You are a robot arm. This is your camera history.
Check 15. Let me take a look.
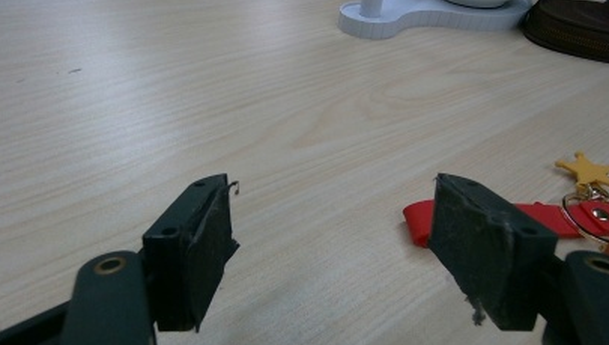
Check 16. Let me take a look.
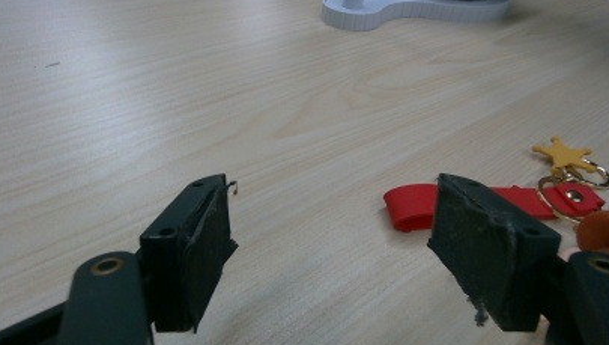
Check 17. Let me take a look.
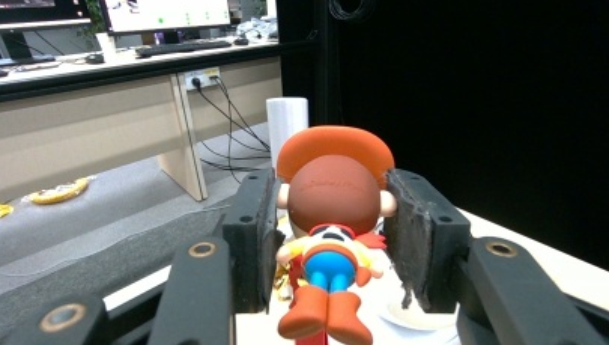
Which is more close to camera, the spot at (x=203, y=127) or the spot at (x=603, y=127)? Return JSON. {"estimate": "spot at (x=603, y=127)"}
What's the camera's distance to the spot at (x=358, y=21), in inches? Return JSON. {"estimate_in": 46.1}
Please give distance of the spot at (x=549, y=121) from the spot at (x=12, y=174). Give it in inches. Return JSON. {"estimate_in": 68.8}
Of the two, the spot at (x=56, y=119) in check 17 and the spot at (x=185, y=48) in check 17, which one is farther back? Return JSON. {"estimate": "spot at (x=185, y=48) in check 17"}
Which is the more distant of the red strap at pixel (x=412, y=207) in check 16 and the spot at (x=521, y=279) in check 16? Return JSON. {"estimate": "red strap at pixel (x=412, y=207) in check 16"}
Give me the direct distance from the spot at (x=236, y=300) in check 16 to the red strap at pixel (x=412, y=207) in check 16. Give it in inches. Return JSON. {"estimate_in": 3.2}
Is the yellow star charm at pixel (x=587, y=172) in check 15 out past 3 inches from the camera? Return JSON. {"estimate": true}
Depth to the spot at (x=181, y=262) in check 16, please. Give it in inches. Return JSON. {"estimate_in": 2.6}
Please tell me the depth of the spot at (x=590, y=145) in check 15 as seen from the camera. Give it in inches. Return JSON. {"estimate_in": 8.0}
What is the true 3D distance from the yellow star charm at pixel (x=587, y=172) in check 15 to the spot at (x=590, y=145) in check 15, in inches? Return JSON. {"estimate_in": 1.8}
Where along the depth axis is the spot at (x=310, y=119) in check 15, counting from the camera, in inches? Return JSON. {"estimate_in": 8.1}
